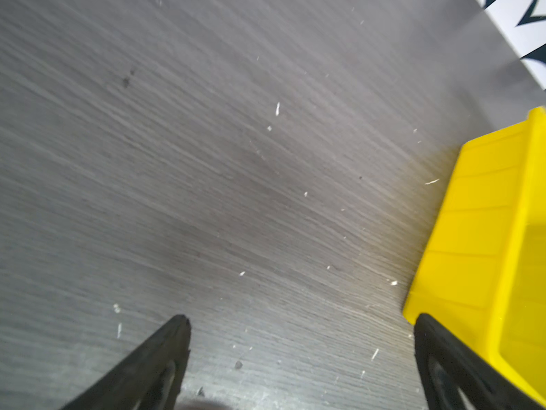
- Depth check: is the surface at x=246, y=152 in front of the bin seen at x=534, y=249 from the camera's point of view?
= yes
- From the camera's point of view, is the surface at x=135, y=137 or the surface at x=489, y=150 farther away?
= surface at x=489, y=150
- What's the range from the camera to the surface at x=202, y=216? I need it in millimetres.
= 157
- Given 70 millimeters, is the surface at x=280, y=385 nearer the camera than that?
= no
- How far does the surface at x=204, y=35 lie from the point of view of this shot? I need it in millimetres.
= 173
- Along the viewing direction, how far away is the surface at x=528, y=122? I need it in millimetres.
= 207
